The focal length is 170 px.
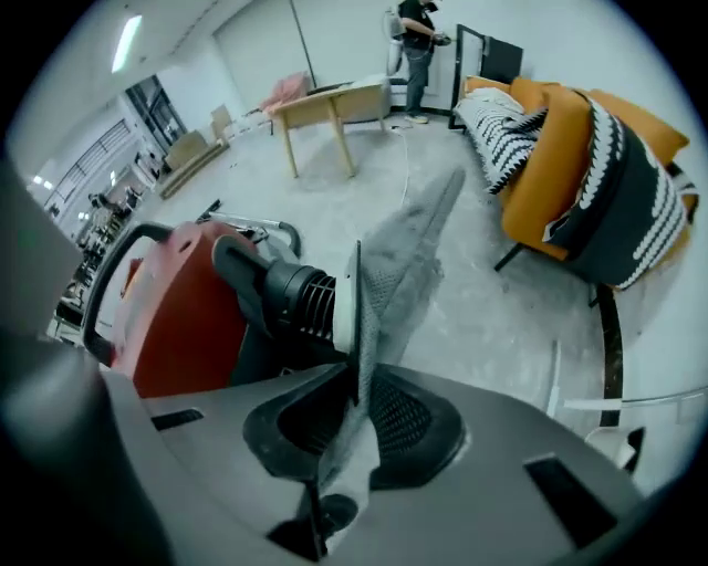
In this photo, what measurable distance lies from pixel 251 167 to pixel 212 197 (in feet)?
1.65

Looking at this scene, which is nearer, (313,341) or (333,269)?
(313,341)

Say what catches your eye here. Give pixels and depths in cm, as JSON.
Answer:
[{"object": "black ribbed port", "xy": [292, 300], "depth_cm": 10.2}]

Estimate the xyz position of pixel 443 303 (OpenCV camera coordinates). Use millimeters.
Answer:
(272, 64, 479)

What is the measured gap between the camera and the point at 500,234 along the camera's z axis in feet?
1.84

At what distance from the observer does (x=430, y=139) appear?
108.4 cm

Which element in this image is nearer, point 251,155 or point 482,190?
point 482,190

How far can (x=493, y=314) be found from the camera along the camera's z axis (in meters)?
0.43

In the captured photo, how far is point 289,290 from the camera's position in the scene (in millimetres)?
104

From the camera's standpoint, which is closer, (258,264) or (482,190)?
(258,264)

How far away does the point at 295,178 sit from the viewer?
3.303 ft

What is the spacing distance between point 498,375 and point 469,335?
148 mm

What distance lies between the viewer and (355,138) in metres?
1.25

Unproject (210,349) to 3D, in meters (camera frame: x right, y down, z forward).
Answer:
(-0.093, 0.044, 0.084)

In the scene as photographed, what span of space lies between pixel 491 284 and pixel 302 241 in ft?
2.44

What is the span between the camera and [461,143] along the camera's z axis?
102.8cm

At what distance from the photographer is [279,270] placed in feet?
0.37

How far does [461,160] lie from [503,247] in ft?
2.55
